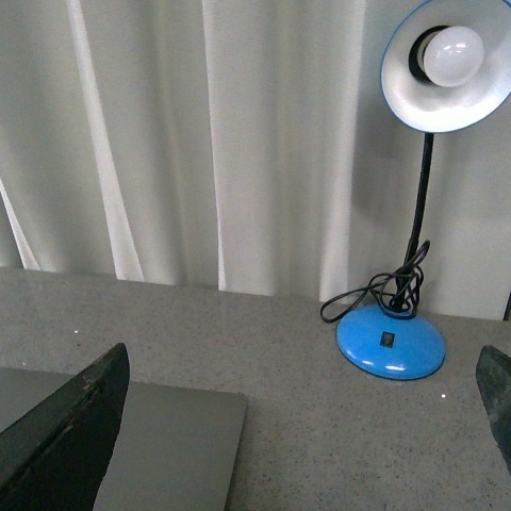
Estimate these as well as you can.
**Which direction, up or down in its own view, must the hand go to point right at the laptop lid at column 185, row 446?**
Down

**How far apart sideways are the gripper tips and the laptop lid at column 185, row 446, and in what direction?**
Left by 8.3 cm

**Would moving the gripper 48 cm in its pointing direction leave it still before the laptop lid at column 185, row 446? Write 1 for yes and 0 for no.**
0

